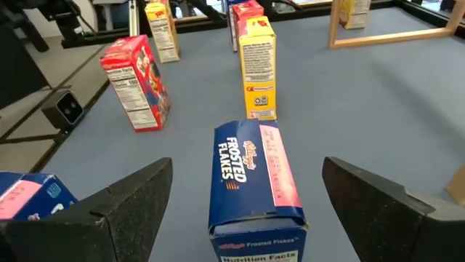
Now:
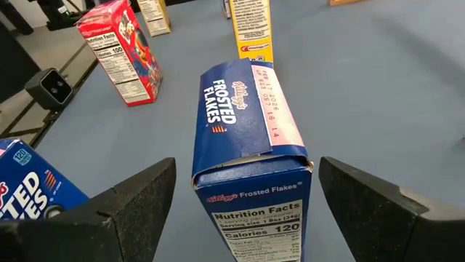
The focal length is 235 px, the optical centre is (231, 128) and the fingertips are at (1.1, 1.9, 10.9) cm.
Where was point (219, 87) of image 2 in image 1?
[231, 145]
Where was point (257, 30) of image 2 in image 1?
[263, 74]
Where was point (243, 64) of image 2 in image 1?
[252, 124]
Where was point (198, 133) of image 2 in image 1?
[213, 187]
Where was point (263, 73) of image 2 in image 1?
[269, 133]
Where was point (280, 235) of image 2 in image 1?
out of view
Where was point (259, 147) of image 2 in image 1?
[265, 207]
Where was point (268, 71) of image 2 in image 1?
[274, 132]
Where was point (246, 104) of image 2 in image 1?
[255, 164]
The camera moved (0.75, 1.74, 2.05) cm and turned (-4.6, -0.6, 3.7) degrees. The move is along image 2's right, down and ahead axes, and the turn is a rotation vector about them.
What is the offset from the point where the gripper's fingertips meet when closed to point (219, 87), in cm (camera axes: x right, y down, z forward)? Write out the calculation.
In image 1: (231, 145)
Lens distortion: small
With the camera's turn undone = (231, 145) rotated by (4.6, 0.6, -3.7) degrees = (234, 126)
Parallax in y = 126 − 87 = 39 px
Pixels from centre = 126 − 128 = -2 px
Depth = (focal length × move down − pixels from centre × move ahead) ÷ parallax = (235 × 1.74 − (-2) × 2.05) ÷ 39 = (408.9 − (-4.1)) ÷ 39 = 413 ÷ 39 = 10.6 cm
Right of the camera = (x − centre x) × depth ÷ focal length = (219 − 231) × 10.6 ÷ 235 = -0.5 cm
Down from the camera = (y − centre y) × depth ÷ focal length = (87 − 128) × 10.6 ÷ 235 = -1.8 cm
From the fingertips = (right, down, depth) − fingertips = (-0.5, -1.8, 10.6) − (1.1, 1.9, 10.9) = (-1.6, -3.7, -0.3) cm
Would closing now pinch that exact spot? no
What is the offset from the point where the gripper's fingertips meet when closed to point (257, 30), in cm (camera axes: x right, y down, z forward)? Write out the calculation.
In image 1: (263, 74)
Lens distortion: small
With the camera's turn undone = (263, 74) rotated by (4.6, 0.6, -3.7) degrees = (262, 52)
Parallax in y = 52 − 30 = 22 px
Pixels from centre = 52 − 128 = -76 px
Depth = (focal length × move down − pixels from centre × move ahead) ÷ parallax = (235 × 1.74 − (-76) × 2.05) ÷ 22 = (408.9 − (-155.8)) ÷ 22 = 564.7 ÷ 22 = 25.7 cm
Right of the camera = (x − centre x) × depth ÷ focal length = (257 − 231) × 25.7 ÷ 235 = 2.8 cm
Down from the camera = (y − centre y) × depth ÷ focal length = (30 − 128) × 25.7 ÷ 235 = -10.7 cm
From the fingertips = (right, down, depth) − fingertips = (2.8, -10.7, 25.7) − (1.1, 1.9, 10.9) = (1.7, -12.6, 14.8) cm
Would closing now pinch that exact spot? no
